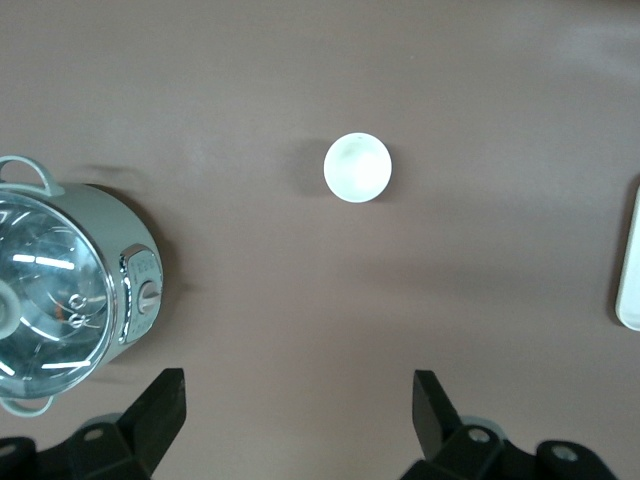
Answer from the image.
Which is closest to the camera between pixel (108,282) and pixel (224,390)? Answer: pixel (108,282)
What depth would a depth sensor at the camera report for pixel (345,371) in millimeters? Answer: 571
Tell me the distance from the camera to pixel (17,34). I need it in millimeters. Answer: 508
